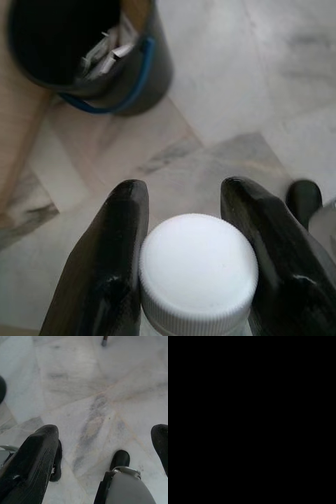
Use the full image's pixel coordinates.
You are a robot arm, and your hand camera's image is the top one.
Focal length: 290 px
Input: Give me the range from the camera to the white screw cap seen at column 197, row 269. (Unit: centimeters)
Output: Roughly 6.4 centimeters.
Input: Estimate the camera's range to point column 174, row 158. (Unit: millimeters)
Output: It's 694 millimeters away.
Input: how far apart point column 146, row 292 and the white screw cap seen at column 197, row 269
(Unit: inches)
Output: Looks like 0.5 inches.
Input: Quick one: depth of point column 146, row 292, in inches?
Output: Somewhere near 2.5 inches.
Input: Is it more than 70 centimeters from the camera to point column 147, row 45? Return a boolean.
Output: false
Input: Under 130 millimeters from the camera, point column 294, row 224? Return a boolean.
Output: true
